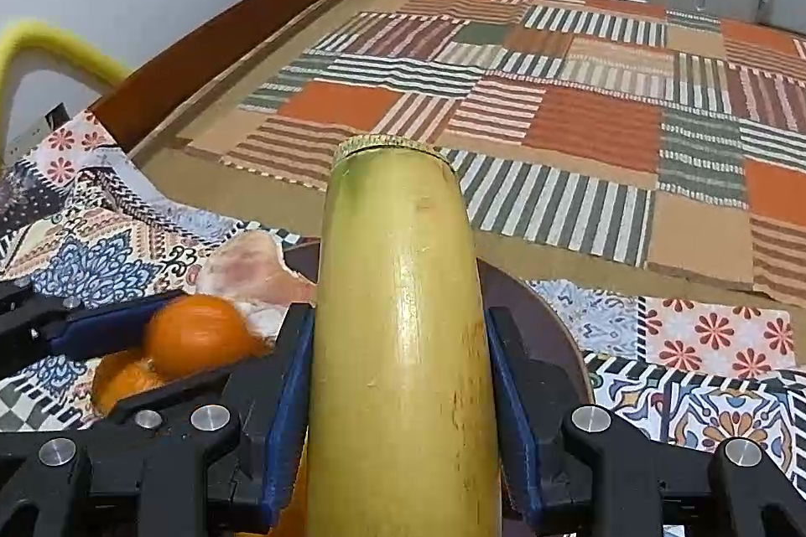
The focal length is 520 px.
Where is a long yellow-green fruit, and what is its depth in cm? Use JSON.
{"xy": [402, 436], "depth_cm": 8.2}
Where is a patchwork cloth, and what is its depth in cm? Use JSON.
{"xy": [746, 156], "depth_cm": 58.1}
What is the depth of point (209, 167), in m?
0.71
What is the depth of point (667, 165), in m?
0.59
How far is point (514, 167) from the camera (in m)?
0.62
